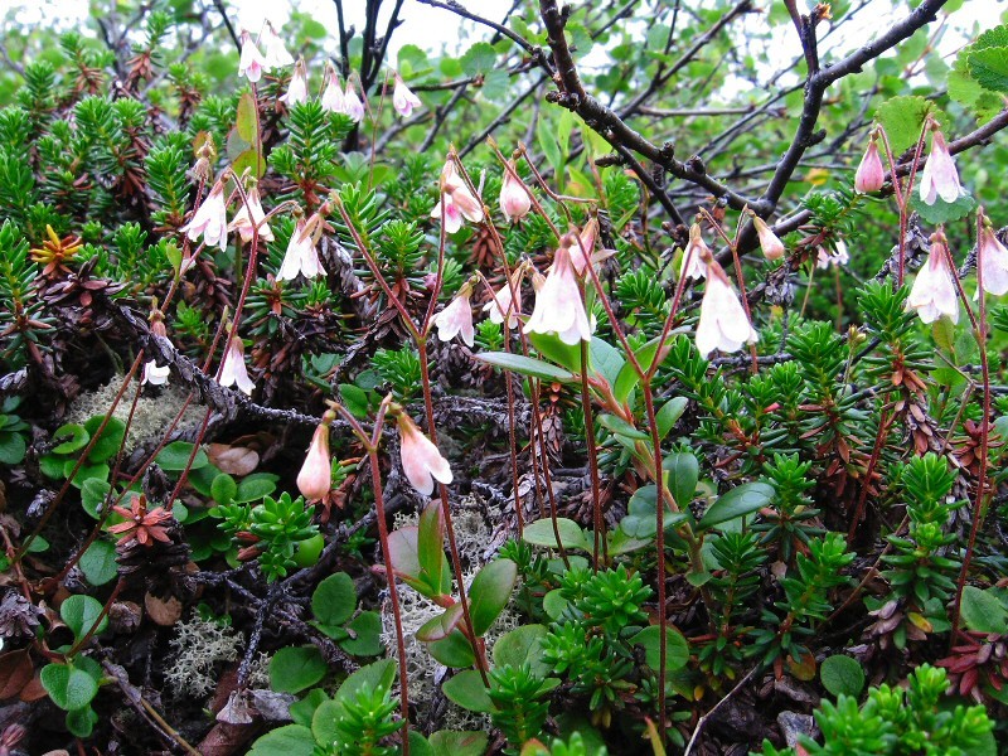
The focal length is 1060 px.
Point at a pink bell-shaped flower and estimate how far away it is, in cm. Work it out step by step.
Position in the image: (561, 300)
Edge pixels: (560, 339), (565, 234)
Size in the image = sqrt((565 - 560)^2 + (339 - 234)^2) = 105 px
Actual size ≈ 1.4 cm
Distance = focal length * actual size / size in the image = 1060 * 1.4 / 105 = 14.1 cm
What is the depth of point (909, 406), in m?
0.163
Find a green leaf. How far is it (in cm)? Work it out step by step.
Position in the image: (526, 366)
Edge pixels: (476, 354), (573, 378)
Size in the image = sqrt((573 - 476)^2 + (378 - 354)^2) = 100 px
Actual size ≈ 1.4 cm
Distance = focal length * actual size / size in the image = 1060 * 1.4 / 100 = 14.8 cm
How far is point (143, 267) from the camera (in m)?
0.210
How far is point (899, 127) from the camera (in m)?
0.195
